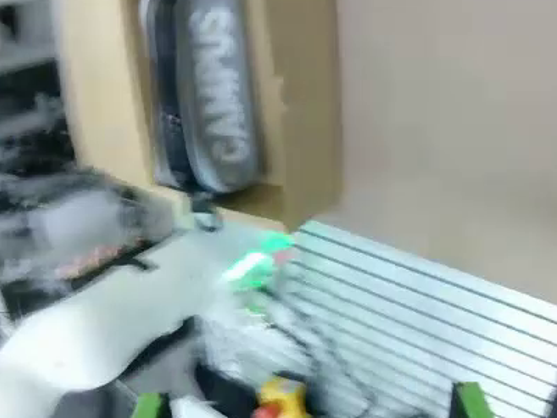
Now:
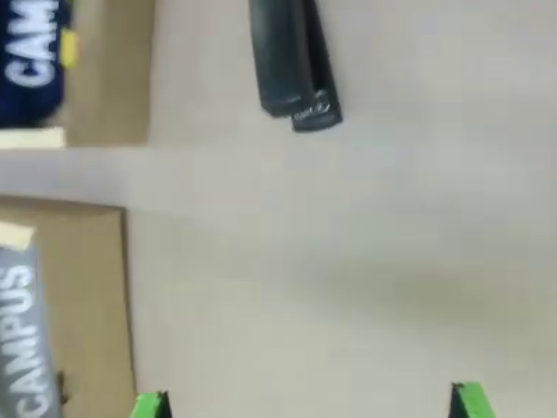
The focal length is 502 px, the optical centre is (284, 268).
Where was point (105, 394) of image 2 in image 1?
[314, 116]
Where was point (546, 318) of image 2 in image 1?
out of view
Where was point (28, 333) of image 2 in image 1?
[225, 77]
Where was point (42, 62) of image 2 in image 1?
out of view
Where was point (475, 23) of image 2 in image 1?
out of view
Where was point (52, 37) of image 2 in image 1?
out of view
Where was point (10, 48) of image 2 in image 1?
out of view
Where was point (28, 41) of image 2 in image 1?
out of view
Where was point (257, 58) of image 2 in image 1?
out of view
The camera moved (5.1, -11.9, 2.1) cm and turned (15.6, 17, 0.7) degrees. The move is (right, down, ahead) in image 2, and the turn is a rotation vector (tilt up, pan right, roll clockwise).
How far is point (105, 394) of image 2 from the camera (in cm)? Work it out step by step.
Same point in image 1: (314, 116)
Lens distortion: too large to triangulate
Depth by eye ≈ 39.5 cm
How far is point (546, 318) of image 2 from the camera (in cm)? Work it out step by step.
Same point in image 1: out of view, so can't triangulate
Depth by eye ≈ 29.3 cm
